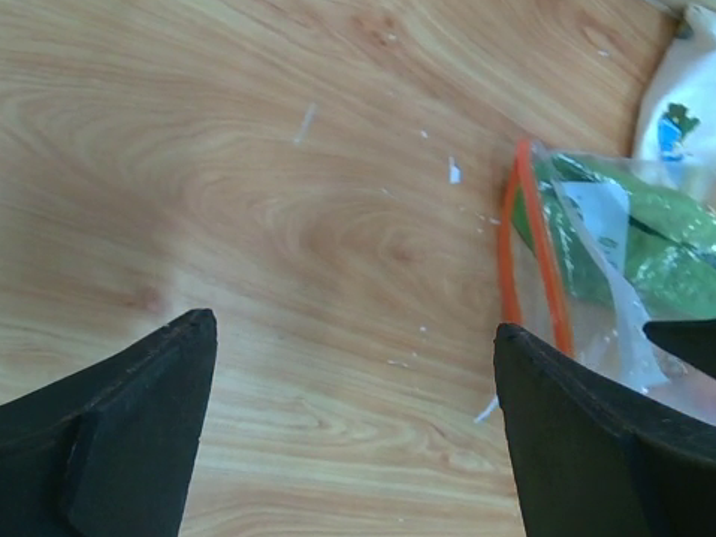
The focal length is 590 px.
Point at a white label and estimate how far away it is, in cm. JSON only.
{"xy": [601, 204], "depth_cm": 33.7}
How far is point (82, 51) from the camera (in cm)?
21.6
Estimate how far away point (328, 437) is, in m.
0.284
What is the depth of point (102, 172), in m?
0.222
